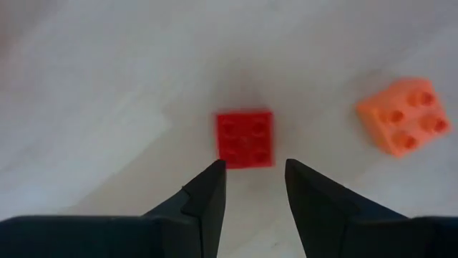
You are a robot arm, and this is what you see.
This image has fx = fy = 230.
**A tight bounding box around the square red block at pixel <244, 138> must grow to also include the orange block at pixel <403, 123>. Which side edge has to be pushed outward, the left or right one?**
right

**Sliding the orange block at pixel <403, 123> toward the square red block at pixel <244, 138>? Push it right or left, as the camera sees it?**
left

